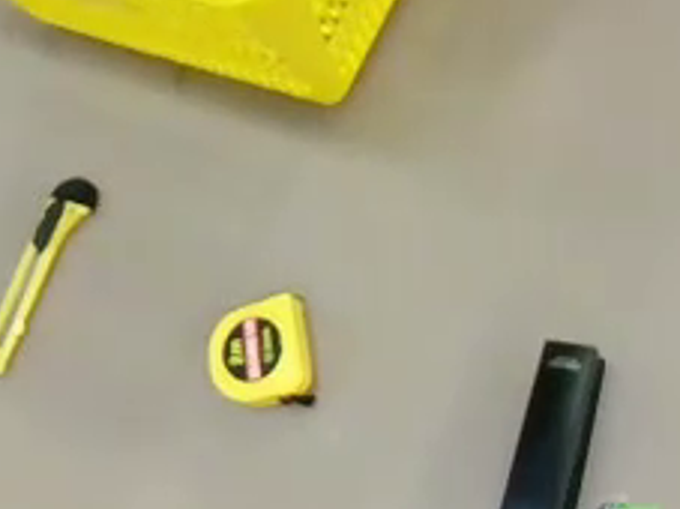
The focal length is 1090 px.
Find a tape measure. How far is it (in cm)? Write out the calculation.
Position in the image: (262, 345)
Opposite edges: (256, 302), (264, 407)
Apparent span = √((264 - 256)² + (407 - 302)²) = 105 px
Actual span ≈ 6.2 cm
Depth = focal length · actual span / apparent span = 1090 · 6.2 / 105 = 64.4 cm
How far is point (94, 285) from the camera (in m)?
0.705
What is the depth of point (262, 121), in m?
0.715
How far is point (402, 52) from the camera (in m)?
0.700
